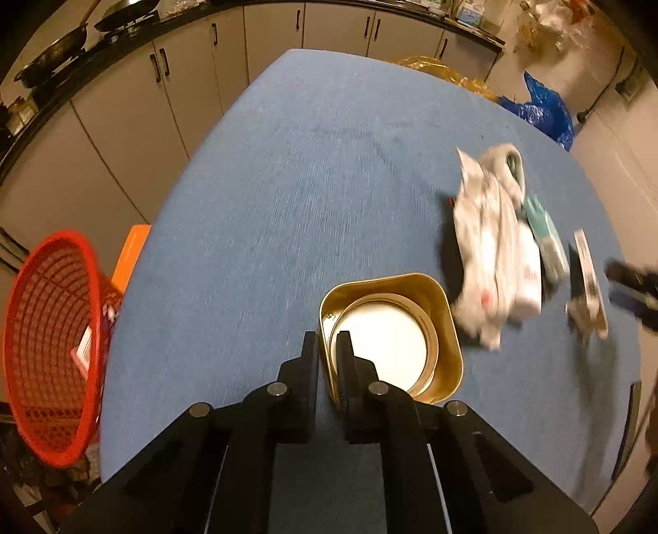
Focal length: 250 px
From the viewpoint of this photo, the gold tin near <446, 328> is twelve centimetres away.
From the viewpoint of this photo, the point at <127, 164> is sixty-one centimetres away.
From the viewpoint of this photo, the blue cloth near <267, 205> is sixteen centimetres away.
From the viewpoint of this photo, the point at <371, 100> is twenty-four centimetres away.
